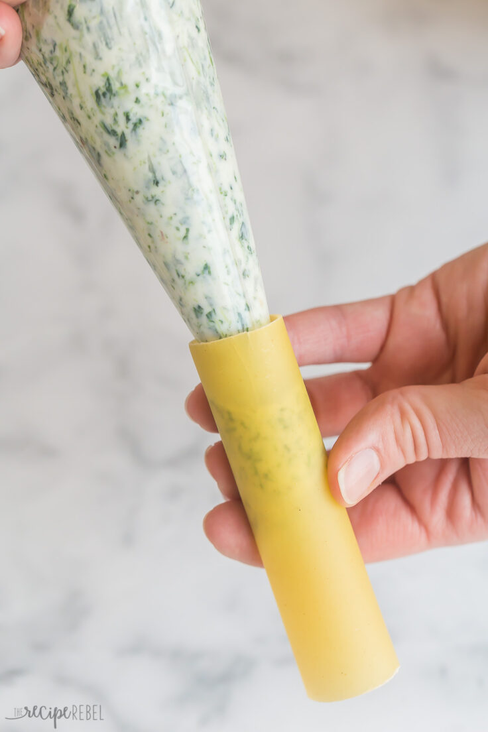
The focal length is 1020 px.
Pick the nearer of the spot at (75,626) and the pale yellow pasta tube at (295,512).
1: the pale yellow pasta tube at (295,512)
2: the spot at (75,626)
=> 1
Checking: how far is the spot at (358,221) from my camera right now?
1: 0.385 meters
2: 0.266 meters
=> 1
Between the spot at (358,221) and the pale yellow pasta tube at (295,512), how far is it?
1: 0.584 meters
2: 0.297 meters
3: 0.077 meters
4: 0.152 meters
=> 4
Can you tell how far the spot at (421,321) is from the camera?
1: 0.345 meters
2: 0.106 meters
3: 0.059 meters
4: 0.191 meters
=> 1
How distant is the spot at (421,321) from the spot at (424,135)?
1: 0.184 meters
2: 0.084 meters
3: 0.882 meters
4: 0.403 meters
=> 2
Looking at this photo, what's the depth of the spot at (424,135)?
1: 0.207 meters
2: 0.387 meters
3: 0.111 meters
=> 2
